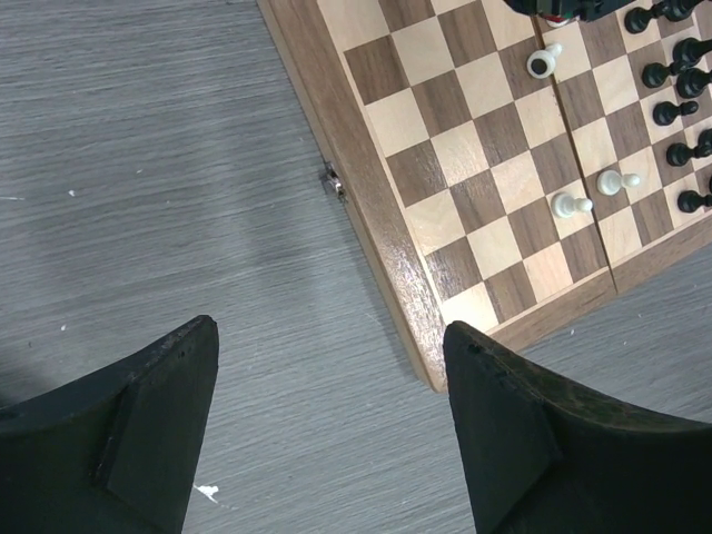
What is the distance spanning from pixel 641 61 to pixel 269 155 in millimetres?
249

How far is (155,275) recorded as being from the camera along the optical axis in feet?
0.872

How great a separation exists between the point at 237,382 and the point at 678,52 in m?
0.355

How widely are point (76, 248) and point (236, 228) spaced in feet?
0.283

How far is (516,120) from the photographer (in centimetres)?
29.4

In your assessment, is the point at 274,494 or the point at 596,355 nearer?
the point at 274,494

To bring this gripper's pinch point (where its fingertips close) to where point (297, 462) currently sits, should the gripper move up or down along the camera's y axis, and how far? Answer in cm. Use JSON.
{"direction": "down", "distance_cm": 10.4}

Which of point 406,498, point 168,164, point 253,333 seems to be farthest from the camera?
point 406,498

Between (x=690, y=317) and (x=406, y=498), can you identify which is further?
(x=690, y=317)

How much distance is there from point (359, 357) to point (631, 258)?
7.68 inches

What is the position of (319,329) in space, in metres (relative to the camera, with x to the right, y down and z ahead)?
(-0.023, 0.039, 0.297)

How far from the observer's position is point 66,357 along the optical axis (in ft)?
0.839

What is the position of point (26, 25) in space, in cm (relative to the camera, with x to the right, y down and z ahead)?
(-16.8, -12.3, 23.7)

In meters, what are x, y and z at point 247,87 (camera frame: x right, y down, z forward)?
(-0.062, -0.102, 0.272)

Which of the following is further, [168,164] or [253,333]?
[253,333]

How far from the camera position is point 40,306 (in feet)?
0.819

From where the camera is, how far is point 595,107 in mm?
310

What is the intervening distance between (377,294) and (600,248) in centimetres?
15.0

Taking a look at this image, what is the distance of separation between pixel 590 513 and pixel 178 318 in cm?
24.6

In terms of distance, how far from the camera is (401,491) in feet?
1.062

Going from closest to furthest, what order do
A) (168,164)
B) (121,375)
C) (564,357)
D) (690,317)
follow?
(121,375) < (168,164) < (564,357) < (690,317)

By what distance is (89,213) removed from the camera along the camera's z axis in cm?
25.3

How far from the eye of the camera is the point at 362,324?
305 mm

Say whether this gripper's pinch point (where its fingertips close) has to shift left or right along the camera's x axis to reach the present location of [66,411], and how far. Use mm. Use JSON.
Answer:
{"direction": "left", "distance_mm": 38}

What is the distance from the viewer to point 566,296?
1.041 ft

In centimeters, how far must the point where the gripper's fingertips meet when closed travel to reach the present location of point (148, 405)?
6.5

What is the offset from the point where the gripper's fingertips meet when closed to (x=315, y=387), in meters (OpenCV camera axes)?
(-0.017, 0.057, 0.151)
